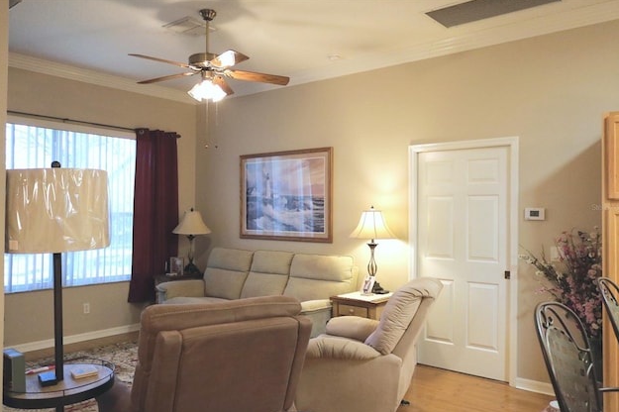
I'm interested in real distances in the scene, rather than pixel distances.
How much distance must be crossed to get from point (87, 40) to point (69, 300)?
2741 mm

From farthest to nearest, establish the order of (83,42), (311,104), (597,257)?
(311,104), (83,42), (597,257)

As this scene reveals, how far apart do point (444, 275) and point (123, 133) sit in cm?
391

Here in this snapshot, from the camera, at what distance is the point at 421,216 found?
4514mm

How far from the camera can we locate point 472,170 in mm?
4198

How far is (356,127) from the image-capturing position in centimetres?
495

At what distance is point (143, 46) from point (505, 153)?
3.37 m

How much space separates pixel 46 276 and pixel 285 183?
270 cm

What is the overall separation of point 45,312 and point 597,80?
5.48 metres

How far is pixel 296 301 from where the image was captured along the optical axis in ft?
7.88

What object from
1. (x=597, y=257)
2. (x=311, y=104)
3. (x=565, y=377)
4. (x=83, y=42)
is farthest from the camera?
(x=311, y=104)

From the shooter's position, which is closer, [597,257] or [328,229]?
[597,257]

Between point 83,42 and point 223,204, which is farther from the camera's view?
point 223,204

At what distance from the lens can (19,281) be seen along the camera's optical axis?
483 centimetres

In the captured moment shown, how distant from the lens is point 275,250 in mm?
5609

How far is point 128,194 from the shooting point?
573 centimetres

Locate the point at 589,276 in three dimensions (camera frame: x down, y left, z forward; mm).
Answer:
(487, -1929, 3325)

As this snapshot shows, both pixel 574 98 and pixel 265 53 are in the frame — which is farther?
pixel 265 53

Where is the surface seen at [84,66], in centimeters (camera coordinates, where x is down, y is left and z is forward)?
(-149, 240, 518)

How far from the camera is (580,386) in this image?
5.28 feet

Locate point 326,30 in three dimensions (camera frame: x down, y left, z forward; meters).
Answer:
(-1.48, -0.14, 4.08)

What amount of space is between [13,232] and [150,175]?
3928mm

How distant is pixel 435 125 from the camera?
439cm
